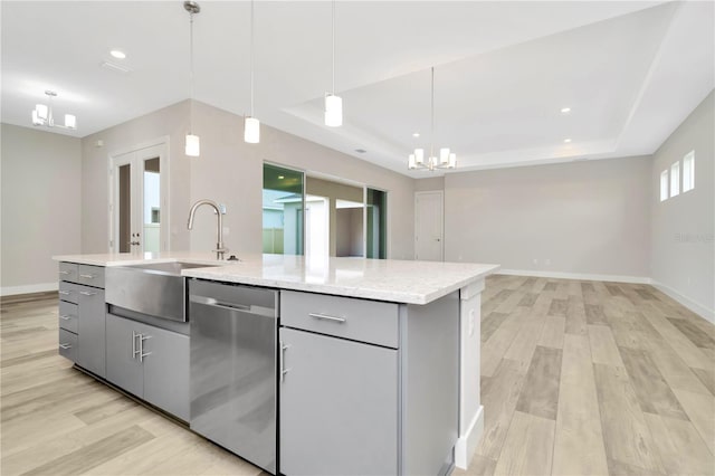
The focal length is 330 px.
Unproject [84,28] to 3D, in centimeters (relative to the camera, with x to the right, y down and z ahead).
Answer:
(-233, -179, 282)

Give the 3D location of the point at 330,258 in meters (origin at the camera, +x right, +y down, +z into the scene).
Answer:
(-0.19, 0.14, 2.30)

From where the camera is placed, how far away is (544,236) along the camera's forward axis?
8.20 metres

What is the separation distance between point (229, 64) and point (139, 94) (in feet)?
5.26

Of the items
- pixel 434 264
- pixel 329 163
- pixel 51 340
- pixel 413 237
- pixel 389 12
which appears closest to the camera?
pixel 434 264

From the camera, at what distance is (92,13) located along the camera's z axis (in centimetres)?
262

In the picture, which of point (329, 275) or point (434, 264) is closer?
point (329, 275)

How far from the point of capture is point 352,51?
3.08 meters

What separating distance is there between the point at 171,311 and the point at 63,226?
609 centimetres

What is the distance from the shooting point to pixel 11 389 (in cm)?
227

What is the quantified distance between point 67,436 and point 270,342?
1.41 m

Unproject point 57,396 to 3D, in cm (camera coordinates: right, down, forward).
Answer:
(-198, 104, 218)

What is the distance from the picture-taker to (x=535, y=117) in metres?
5.55

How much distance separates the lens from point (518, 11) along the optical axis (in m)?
2.47

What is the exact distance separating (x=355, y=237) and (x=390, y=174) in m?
1.93

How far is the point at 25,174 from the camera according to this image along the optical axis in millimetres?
5574

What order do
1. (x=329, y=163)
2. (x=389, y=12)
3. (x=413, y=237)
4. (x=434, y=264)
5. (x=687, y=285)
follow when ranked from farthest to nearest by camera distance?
(x=413, y=237) > (x=329, y=163) > (x=687, y=285) > (x=389, y=12) > (x=434, y=264)

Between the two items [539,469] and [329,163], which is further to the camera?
[329,163]

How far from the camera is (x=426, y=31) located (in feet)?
9.07

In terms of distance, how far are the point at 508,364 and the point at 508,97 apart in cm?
370

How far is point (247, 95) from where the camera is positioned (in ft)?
13.5

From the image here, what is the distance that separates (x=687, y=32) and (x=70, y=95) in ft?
21.4
